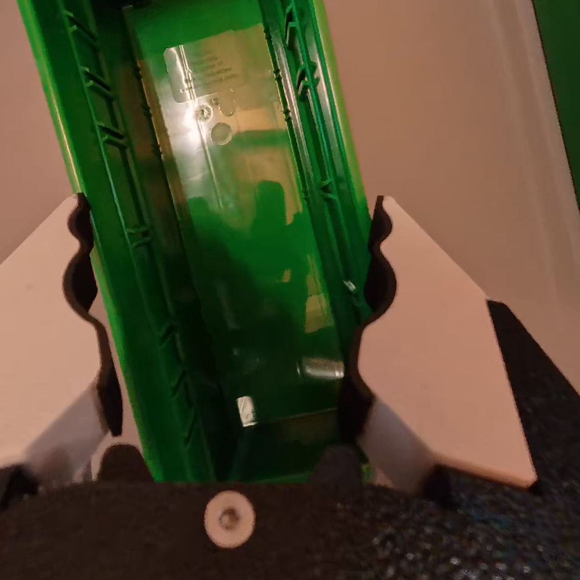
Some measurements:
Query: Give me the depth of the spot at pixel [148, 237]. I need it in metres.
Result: 0.185 metres
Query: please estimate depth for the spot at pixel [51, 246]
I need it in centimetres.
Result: 9.6 centimetres
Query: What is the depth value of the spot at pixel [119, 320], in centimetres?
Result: 15.1 centimetres
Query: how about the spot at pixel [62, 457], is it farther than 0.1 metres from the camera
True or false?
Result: false
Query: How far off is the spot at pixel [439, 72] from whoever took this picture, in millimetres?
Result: 256 millimetres
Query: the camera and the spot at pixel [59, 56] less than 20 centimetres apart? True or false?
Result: true
